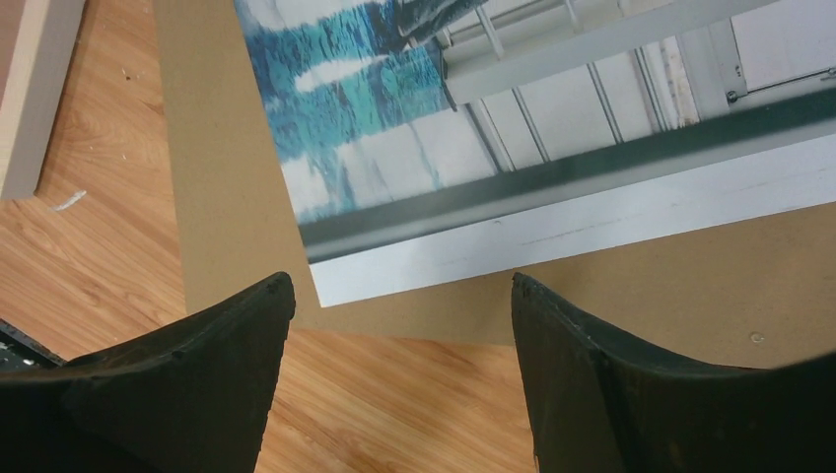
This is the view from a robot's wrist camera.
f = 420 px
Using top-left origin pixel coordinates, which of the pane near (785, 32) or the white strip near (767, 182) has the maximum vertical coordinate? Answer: The white strip
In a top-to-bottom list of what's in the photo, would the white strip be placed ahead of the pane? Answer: No
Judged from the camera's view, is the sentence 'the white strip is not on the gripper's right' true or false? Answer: False
